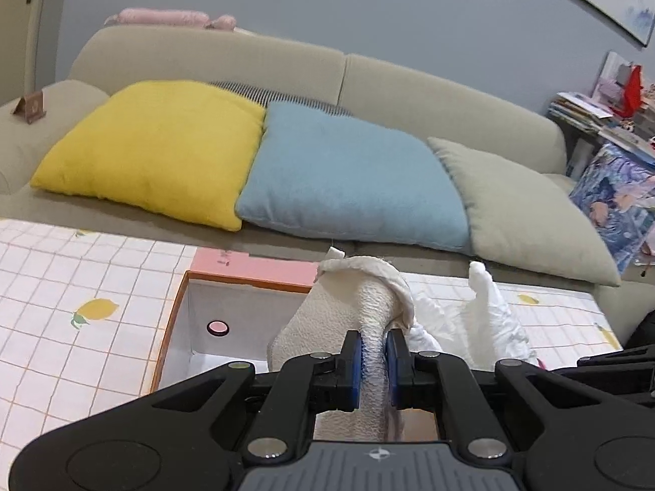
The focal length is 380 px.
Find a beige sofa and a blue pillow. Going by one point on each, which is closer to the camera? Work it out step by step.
Beige sofa: pixel (427, 91), depth ≈ 121.4 cm
Blue pillow: pixel (347, 181), depth ≈ 61.4 cm
Comparison: 61.4 < 121.4
Answer: blue pillow
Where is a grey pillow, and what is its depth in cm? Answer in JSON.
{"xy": [523, 211], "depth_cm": 72.5}
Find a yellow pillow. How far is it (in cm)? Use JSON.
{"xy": [161, 151], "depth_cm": 51.9}
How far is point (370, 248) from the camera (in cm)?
66.6
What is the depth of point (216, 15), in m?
1.049
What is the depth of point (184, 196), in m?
0.507
